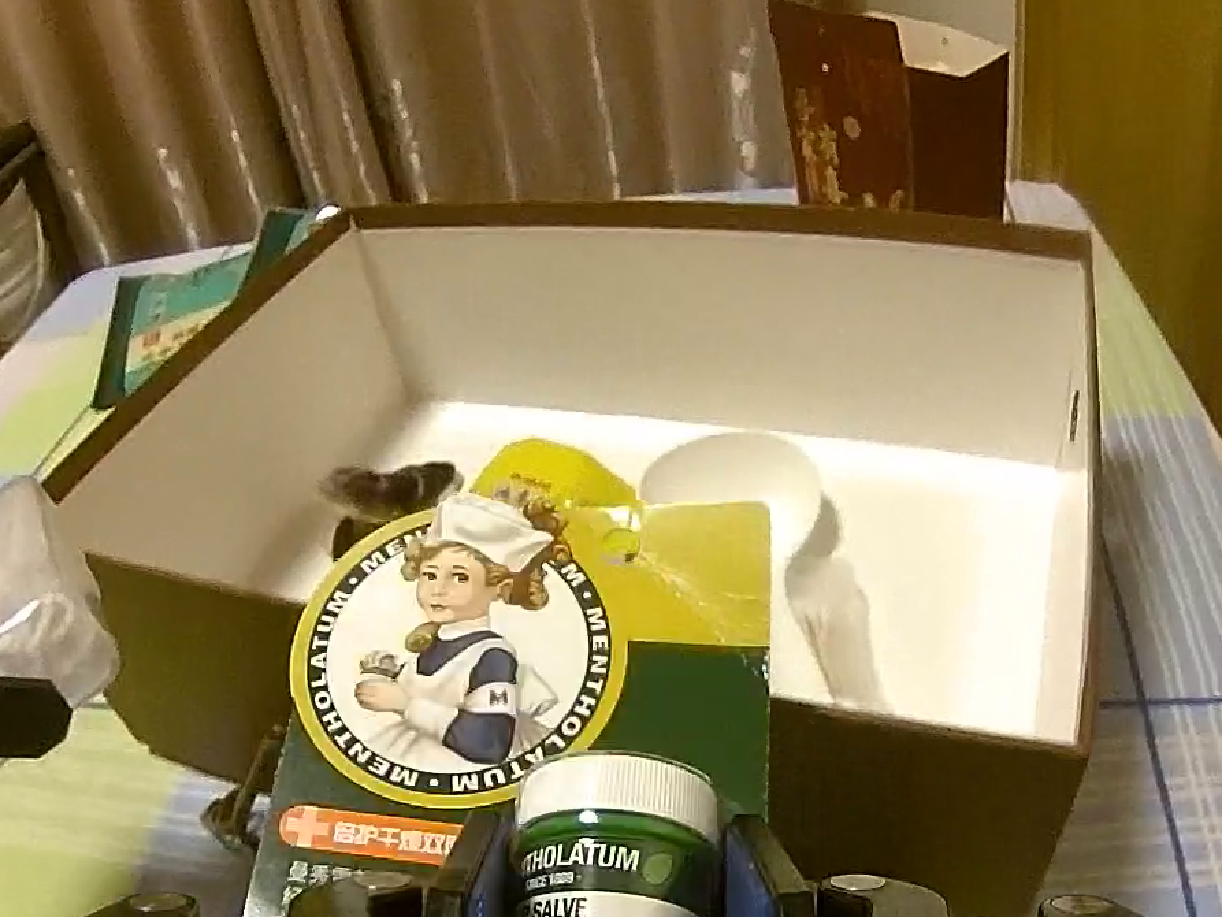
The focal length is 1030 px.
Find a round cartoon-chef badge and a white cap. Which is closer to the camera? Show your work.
Round cartoon-chef badge: at (453, 656), depth ≈ 16.8 cm
White cap: at (590, 779), depth ≈ 12.9 cm
Depths: 12.9 < 16.8
Closer: white cap
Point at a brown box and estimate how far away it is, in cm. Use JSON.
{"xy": [894, 106], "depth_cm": 44.4}
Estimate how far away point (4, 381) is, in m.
0.651
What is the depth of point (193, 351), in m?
0.386
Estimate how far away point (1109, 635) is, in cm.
35.8
